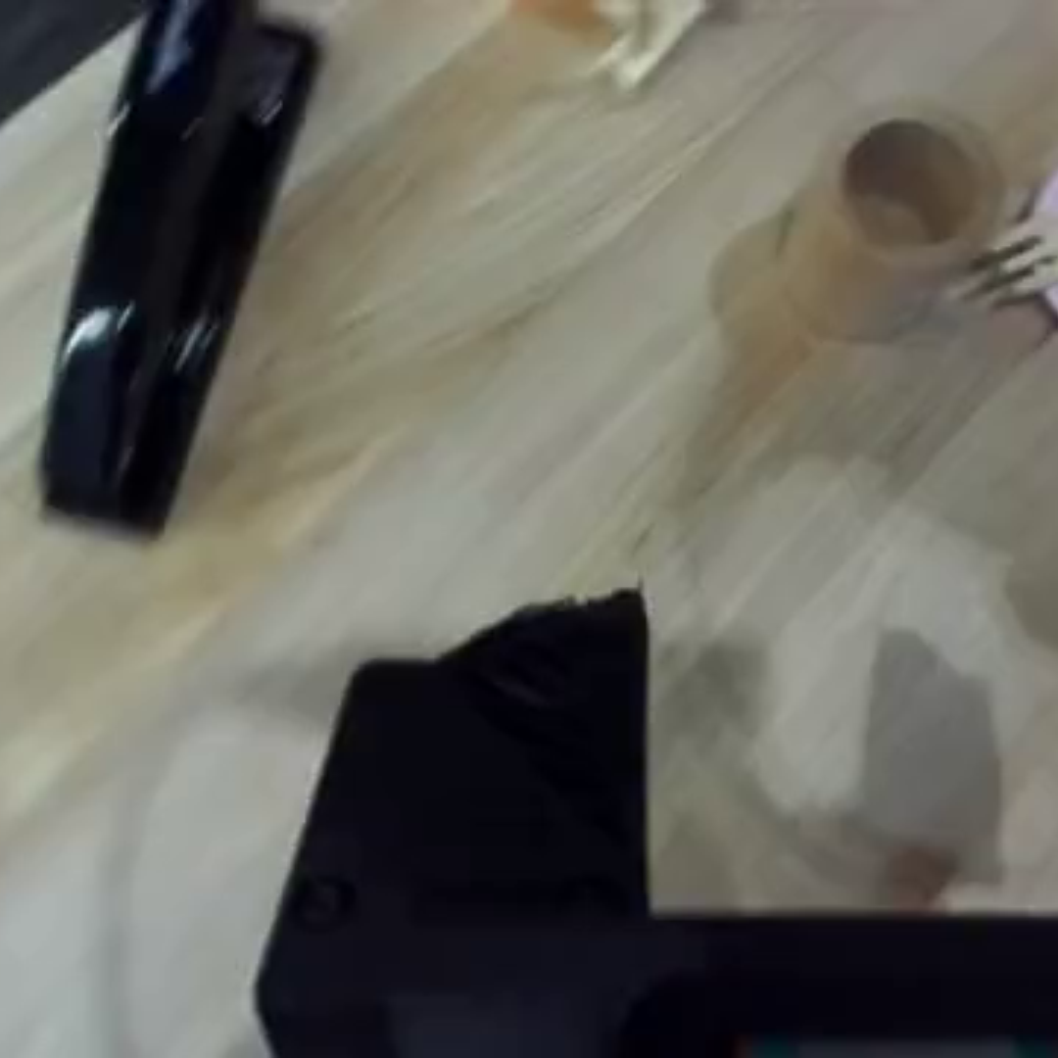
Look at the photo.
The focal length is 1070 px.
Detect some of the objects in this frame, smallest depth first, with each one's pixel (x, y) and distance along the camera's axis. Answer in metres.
1. black stapler: [207, 119]; 0.328 m
2. brown paper cup: [903, 201]; 0.371 m

